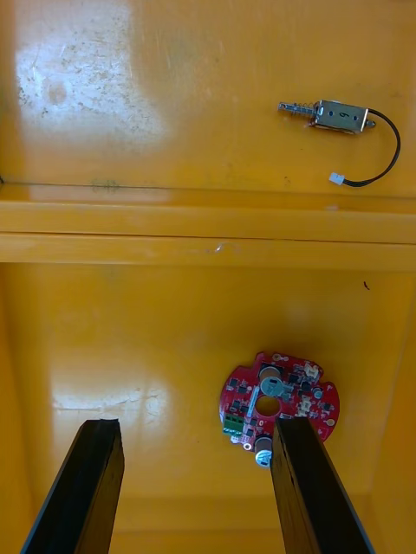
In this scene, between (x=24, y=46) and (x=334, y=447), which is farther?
(x=334, y=447)

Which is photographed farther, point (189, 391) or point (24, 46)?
point (189, 391)

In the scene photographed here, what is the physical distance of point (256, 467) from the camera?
0.293m

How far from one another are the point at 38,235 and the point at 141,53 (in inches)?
5.01

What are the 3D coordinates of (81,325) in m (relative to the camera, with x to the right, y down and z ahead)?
(-0.088, 0.042, 0.251)

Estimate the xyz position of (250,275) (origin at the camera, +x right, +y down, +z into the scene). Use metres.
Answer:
(0.036, 0.005, 0.244)

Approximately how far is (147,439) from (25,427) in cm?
10.0

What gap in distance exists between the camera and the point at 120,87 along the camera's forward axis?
0.684ft

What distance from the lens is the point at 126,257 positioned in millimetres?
171

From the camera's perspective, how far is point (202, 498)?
0.989 feet

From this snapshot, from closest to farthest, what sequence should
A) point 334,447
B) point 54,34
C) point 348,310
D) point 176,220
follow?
point 176,220
point 54,34
point 348,310
point 334,447

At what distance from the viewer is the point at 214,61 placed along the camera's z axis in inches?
8.10

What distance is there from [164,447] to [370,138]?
282 mm

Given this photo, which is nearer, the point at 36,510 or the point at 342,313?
the point at 342,313

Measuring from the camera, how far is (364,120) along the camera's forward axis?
0.668 ft

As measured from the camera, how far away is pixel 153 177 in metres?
0.224

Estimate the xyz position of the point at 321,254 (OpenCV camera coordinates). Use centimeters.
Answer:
(6.2, -0.7, 17.4)

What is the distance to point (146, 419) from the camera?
0.276m

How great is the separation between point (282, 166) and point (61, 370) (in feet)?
0.727

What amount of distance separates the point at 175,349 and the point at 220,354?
3.5 cm

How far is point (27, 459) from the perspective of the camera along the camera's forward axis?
284 millimetres

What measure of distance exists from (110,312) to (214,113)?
6.07 inches

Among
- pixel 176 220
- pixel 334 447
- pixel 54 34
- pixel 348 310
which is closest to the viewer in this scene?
pixel 176 220
